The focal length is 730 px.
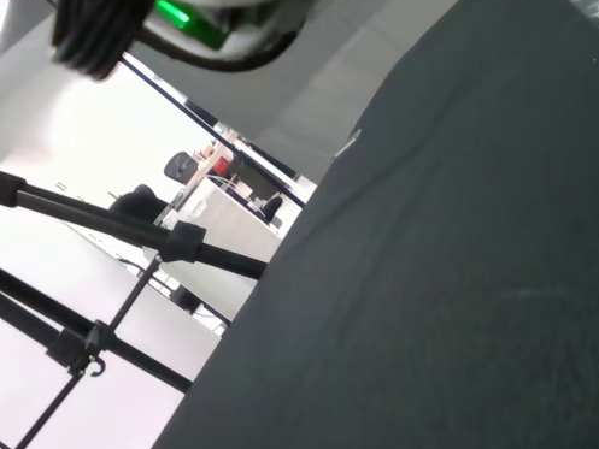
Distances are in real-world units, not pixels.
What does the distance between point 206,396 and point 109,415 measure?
61.18 inches

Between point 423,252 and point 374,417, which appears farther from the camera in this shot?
point 423,252

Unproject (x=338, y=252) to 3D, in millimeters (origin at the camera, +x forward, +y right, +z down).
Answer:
(485, 26, 18)

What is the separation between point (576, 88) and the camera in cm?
33.0

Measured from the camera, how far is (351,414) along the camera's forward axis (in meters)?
0.294

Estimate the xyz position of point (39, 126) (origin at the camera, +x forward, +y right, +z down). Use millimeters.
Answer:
(6114, -2122, -796)

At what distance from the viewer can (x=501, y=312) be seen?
0.248m

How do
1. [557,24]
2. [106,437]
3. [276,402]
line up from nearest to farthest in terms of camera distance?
[276,402] → [557,24] → [106,437]

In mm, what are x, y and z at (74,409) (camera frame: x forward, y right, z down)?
(1933, -588, 486)

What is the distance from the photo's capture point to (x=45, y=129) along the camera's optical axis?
6.110 m

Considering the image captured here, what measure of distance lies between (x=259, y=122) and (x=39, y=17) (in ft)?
17.537

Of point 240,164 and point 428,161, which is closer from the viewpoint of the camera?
point 428,161

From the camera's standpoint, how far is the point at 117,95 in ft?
20.260

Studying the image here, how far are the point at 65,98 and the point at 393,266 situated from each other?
6219mm

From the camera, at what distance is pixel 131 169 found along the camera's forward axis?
6.038m

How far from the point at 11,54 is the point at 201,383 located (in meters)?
6.291

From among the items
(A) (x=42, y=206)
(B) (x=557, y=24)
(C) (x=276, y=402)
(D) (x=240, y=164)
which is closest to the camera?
(C) (x=276, y=402)

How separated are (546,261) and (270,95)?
1.446 m

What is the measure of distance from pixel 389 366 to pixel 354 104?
1.348 m

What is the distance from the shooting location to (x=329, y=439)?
0.970 ft

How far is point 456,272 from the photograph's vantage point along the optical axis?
0.302 metres

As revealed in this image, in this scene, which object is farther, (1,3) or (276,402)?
(1,3)

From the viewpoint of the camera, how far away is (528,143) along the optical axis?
13.07 inches
